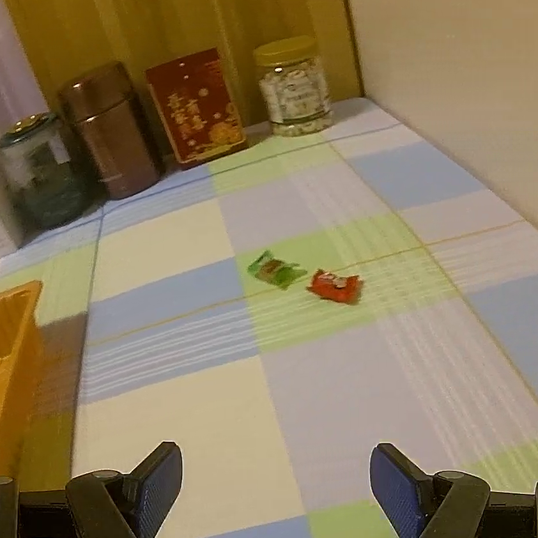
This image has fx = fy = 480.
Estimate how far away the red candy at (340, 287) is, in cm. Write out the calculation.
Real span: about 4.3 cm
Edges: (310, 283), (360, 291)
Span in pixels = sqrt((360 - 310)^2 + (291 - 283)^2) = 51 px
Distance from the camera = focal length * real span / span in pixels = 480 * 4.3 / 51 = 40.5 cm
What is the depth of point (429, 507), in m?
0.09
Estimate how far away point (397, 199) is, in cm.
50.0
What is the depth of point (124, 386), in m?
0.40
